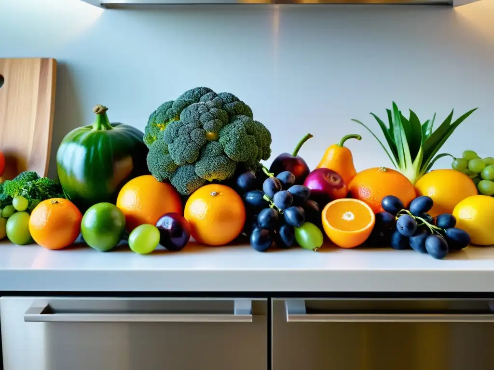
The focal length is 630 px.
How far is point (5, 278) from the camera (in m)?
0.72
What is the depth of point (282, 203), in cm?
76.5
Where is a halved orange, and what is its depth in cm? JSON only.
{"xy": [348, 222], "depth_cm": 78.9}
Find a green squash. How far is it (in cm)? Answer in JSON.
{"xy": [100, 161], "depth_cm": 84.6}
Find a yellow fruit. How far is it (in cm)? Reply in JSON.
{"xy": [445, 189], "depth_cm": 84.5}
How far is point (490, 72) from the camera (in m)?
1.08
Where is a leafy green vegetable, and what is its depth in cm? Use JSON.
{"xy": [414, 140], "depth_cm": 93.7}
